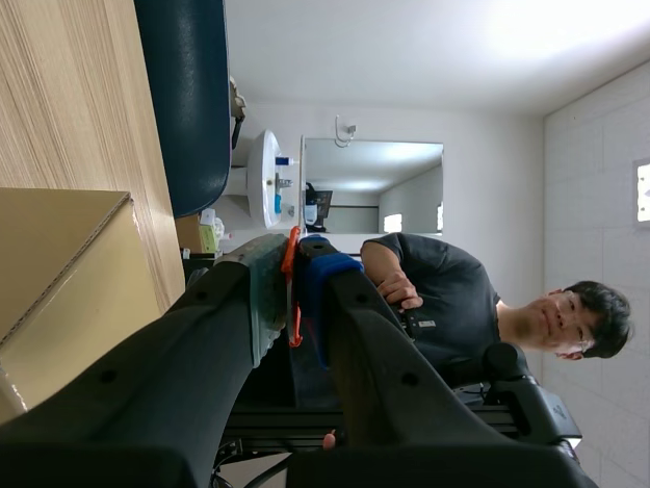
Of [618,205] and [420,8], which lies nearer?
[420,8]

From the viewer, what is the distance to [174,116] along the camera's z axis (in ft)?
1.755

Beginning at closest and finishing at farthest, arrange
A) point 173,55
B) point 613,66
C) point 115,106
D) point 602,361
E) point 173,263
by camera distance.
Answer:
1. point 115,106
2. point 173,55
3. point 173,263
4. point 613,66
5. point 602,361

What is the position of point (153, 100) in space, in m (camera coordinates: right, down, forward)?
(-0.214, -0.179, 0.505)

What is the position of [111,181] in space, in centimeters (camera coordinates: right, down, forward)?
(-20.4, -6.0, 39.0)

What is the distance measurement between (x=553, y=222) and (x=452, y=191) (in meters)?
0.644

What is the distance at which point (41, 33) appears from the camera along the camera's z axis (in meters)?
0.281

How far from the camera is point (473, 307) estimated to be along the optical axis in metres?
1.076

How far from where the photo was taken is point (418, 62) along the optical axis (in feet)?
6.581

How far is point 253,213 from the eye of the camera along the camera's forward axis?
7.837 feet

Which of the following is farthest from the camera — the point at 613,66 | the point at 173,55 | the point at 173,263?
the point at 613,66

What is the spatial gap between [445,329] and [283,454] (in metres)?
0.499

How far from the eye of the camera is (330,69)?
6.979ft

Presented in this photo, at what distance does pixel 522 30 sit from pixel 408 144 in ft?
3.364

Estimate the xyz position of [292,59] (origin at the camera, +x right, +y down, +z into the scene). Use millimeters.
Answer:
(-163, -931, 2043)

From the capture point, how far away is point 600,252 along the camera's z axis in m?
2.096

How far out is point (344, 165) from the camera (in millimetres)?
2897

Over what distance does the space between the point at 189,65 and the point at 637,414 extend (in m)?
2.348

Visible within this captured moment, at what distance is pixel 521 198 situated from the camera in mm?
2600

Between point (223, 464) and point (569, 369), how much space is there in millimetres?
2216

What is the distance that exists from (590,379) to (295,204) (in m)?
1.954

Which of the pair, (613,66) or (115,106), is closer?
(115,106)

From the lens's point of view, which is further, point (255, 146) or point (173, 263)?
point (255, 146)
